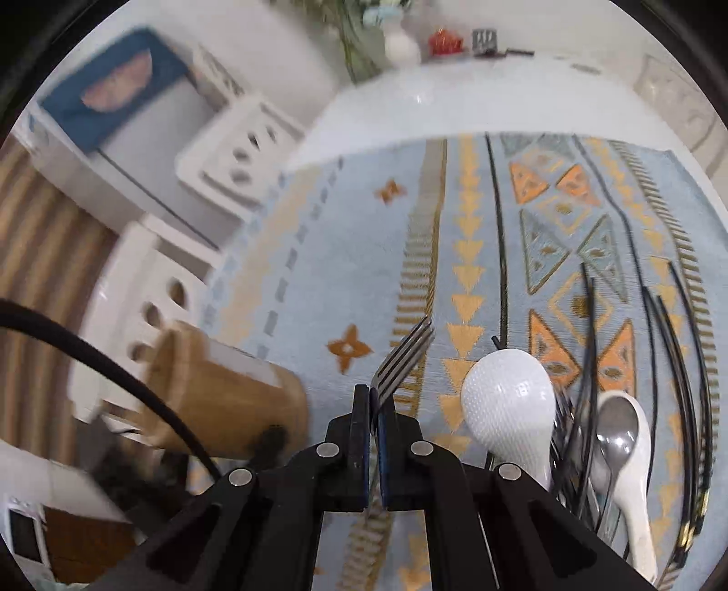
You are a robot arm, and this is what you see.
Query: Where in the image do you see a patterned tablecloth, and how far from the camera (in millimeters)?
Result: (319, 273), 293 millimetres
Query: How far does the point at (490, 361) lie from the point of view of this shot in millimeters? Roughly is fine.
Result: approximately 172 millimetres
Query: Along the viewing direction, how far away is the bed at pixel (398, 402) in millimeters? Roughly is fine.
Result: bed not found
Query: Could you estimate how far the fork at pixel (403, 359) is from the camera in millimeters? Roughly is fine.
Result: approximately 123 millimetres
